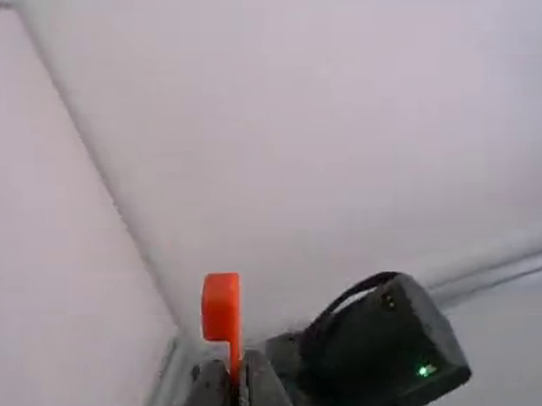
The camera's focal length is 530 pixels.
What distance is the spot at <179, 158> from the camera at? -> 0.965 m.
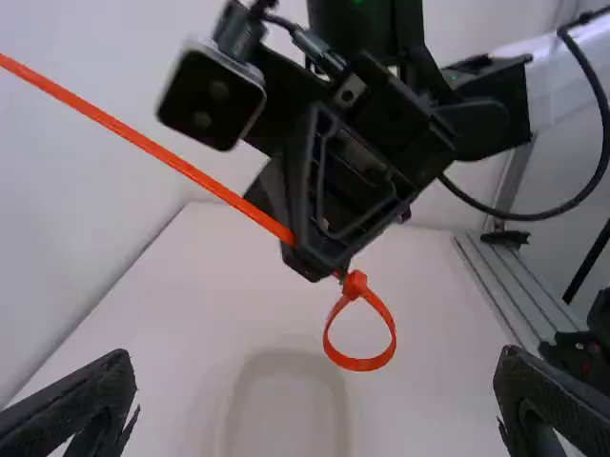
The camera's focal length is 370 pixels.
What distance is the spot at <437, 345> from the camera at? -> 0.581 m.
